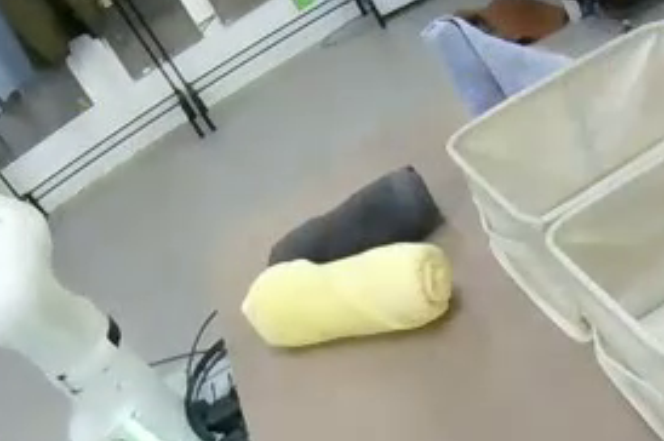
please estimate depth for the yellow roll seen at (396,287)
Measure in cm. 86.8 cm
In the real world, how wide is the yellow roll seen at (396,287) in cm? 7.8 cm
